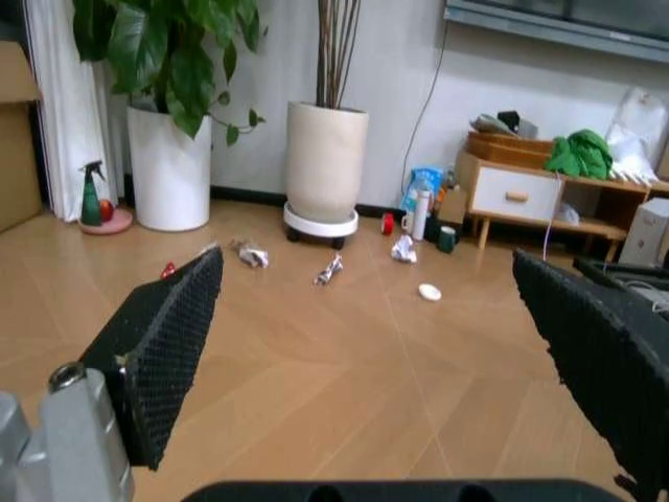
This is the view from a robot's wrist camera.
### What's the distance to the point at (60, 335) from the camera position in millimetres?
908 millimetres

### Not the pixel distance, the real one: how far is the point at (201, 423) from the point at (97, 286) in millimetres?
646 millimetres

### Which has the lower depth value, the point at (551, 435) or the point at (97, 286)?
the point at (551, 435)

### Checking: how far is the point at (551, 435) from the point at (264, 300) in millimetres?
908 millimetres

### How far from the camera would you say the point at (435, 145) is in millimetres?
2040 millimetres

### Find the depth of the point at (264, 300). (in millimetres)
1197 millimetres

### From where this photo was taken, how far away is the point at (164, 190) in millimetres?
1483 millimetres

